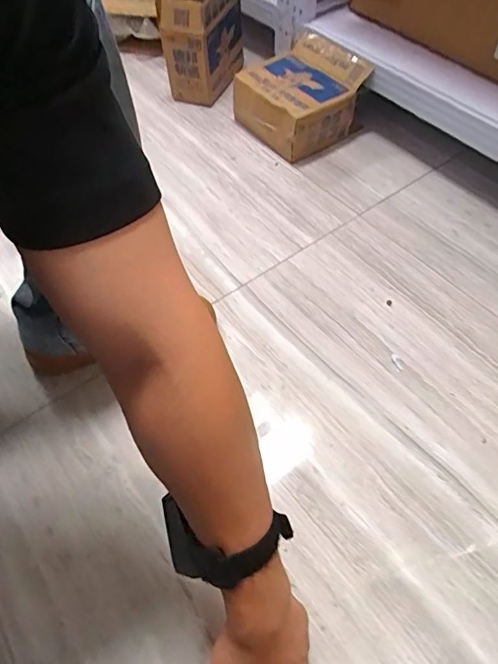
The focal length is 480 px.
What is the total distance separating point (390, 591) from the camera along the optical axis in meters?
0.51

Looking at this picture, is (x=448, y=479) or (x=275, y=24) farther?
(x=275, y=24)

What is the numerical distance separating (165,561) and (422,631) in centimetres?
27.5

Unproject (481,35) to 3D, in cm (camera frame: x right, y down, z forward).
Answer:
(39.4, -50.1, 81.1)

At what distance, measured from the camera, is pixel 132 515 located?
1.832ft

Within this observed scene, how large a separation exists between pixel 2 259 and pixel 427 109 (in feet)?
2.52

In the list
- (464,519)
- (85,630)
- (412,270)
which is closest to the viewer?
(85,630)

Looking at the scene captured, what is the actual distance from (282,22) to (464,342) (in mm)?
777

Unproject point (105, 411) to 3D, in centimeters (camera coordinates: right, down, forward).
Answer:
(-18.9, 10.5, 63.3)

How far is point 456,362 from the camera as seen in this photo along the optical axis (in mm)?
665

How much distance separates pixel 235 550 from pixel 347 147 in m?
0.83

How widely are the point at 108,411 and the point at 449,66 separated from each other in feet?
2.70

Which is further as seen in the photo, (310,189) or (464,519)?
(310,189)

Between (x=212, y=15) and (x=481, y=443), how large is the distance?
0.92 meters

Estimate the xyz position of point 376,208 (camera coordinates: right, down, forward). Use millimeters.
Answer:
(223, -215, 837)

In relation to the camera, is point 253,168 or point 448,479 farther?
point 253,168

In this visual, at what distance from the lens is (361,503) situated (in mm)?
558

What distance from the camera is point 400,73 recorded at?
0.87 m

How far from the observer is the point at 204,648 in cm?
48.3

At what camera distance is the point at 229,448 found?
11.64 inches

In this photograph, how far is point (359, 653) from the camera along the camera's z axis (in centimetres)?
47.7

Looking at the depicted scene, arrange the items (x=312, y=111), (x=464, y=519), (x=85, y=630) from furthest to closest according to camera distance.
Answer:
1. (x=312, y=111)
2. (x=464, y=519)
3. (x=85, y=630)

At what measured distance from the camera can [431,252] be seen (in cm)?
78.7
